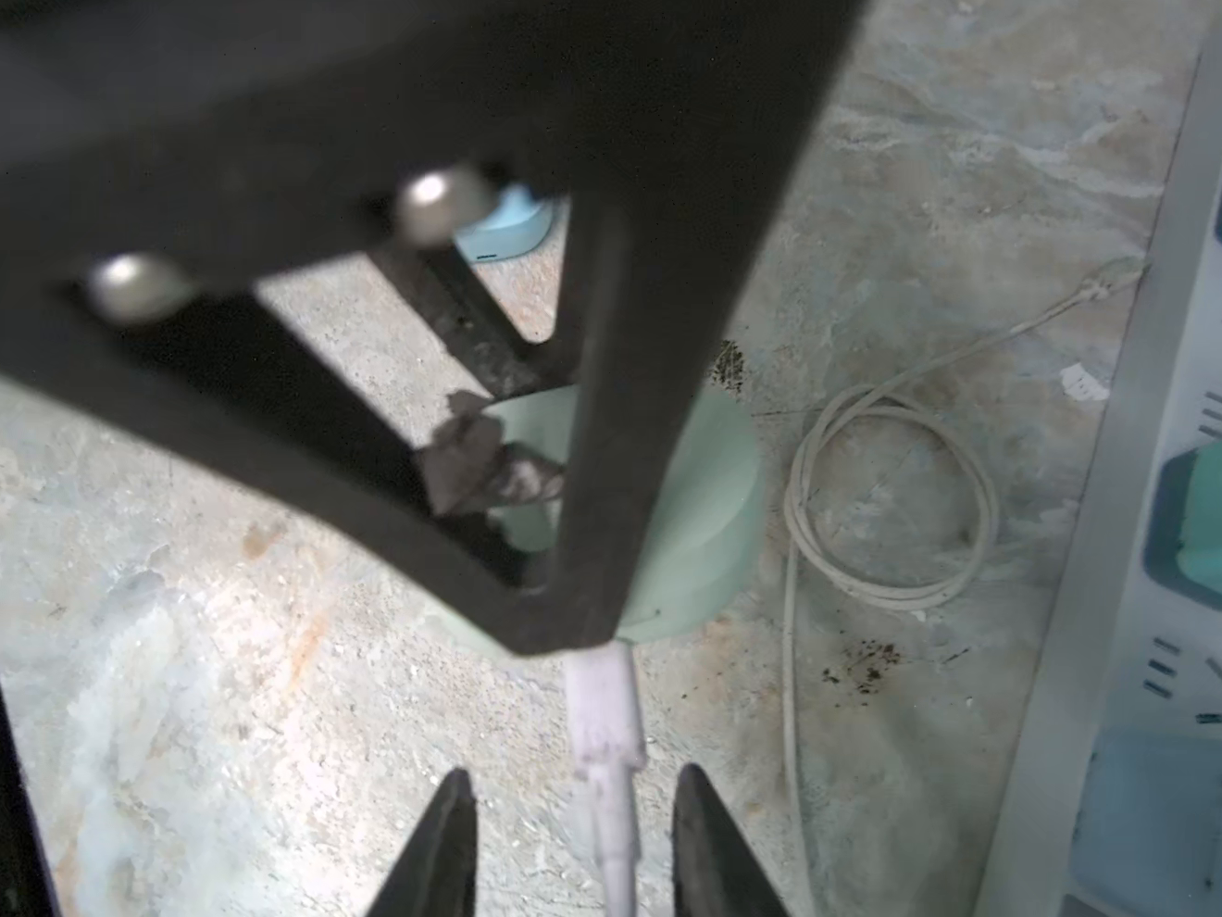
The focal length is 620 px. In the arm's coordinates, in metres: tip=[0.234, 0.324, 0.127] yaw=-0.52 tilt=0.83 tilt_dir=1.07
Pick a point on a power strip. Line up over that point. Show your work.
Power strip: pixel (1164, 664)
Going straight down, the gripper lands at: (569, 748)
Error right in the picture ≈ 0.172 m
Error up in the picture ≈ 0.025 m
Picture right, in the arm's axes = (cos(yaw), sin(yaw)) = (cos(-0.52), sin(-0.52)) = (0.868, -0.497)
Picture up, in the arm's axes = (-sin(yaw), cos(yaw)) = (0.497, 0.868)
Move = error right × picture right + error up × picture up = 0.172 × (0.868, -0.497) + 0.025 × (0.497, 0.868) = (0.162, -0.064) m
Goal = tip + move = (0.234, 0.324) + (0.162, -0.064) = (0.396, 0.260) m
Length of the move = √(0.162² + (-0.064)²) = 0.174 m
Lined up before the move (within 0.02 m)? 0.174 ≥ 0.02, so no
